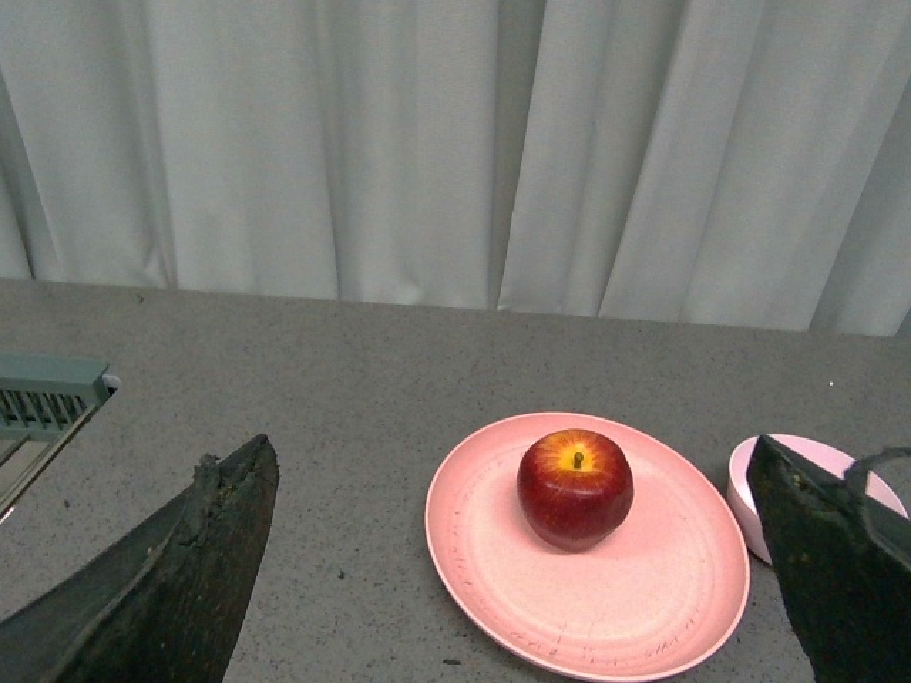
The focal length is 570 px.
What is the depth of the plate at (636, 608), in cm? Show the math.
Physical span ≈ 22.1 cm
Edges: (437, 472), (738, 623)
Span in the image = sqrt((738 - 437)^2 + (623 - 472)^2) = 337 px
Distance = focal length * physical span / span in the image = 570 * 22.1 / 337 = 37.4 cm
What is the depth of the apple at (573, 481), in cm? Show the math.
Physical span ≈ 7.8 cm
Edges: (554, 433), (597, 542)
Span in the image = sqrt((597 - 554)^2 + (542 - 433)^2) = 117 px
Distance = focal length * physical span / span in the image = 570 * 7.8 / 117 = 38.0 cm
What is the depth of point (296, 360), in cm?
60.0
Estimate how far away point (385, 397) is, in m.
0.556
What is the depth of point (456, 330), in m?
0.665
